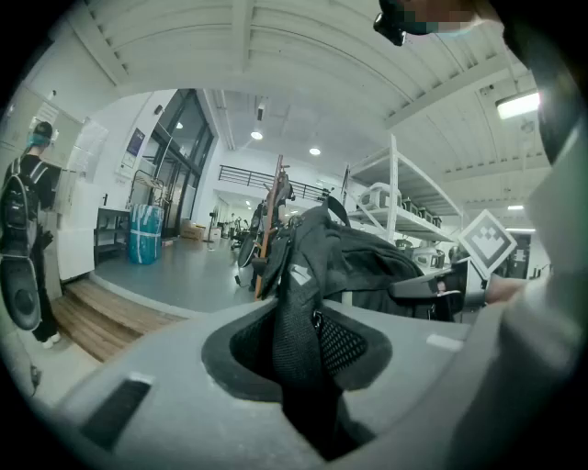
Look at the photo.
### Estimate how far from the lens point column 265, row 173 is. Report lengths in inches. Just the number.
262.3

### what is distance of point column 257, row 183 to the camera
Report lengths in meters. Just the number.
6.554

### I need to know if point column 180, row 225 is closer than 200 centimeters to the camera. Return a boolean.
False

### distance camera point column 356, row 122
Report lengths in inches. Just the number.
61.6

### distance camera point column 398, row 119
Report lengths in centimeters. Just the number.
119.6

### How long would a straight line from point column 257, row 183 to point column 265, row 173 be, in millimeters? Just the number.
631

